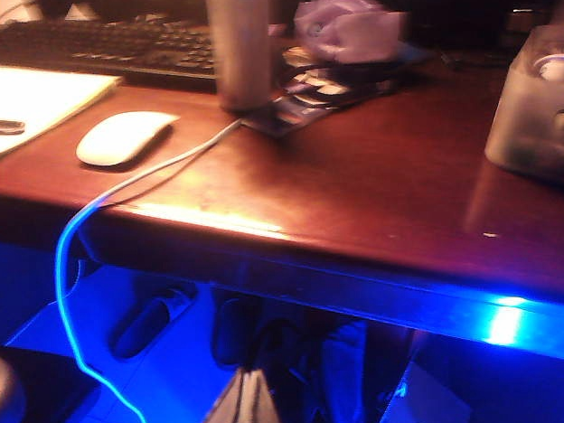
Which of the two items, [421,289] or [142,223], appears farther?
[142,223]

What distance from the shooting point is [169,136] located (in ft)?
1.47

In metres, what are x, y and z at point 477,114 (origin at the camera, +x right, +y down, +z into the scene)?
(0.229, -0.114, 0.479)

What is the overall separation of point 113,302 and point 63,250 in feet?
3.04

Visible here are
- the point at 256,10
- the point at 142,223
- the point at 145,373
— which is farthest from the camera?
the point at 145,373

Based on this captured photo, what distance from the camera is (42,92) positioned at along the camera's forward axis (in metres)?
0.53

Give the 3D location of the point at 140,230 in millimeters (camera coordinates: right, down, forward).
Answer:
(-115, 15, 338)

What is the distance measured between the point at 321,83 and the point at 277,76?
67 millimetres

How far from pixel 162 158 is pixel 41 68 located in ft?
1.12

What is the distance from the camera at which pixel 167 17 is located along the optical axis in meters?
0.79

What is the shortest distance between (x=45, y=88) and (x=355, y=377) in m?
0.63

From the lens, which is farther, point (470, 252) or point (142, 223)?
point (142, 223)

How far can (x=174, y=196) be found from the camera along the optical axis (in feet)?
1.16

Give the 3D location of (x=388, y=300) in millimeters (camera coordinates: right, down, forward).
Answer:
(78, 65, 299)

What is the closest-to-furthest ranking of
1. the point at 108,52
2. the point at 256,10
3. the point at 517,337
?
the point at 517,337
the point at 256,10
the point at 108,52

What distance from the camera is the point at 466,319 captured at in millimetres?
287

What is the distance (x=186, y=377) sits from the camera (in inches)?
39.69

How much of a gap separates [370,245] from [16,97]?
486 millimetres

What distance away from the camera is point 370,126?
0.46 meters

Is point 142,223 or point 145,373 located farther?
point 145,373

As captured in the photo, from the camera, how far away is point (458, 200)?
0.34m

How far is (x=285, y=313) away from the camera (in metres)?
1.11

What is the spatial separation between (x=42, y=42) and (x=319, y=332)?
2.203 feet
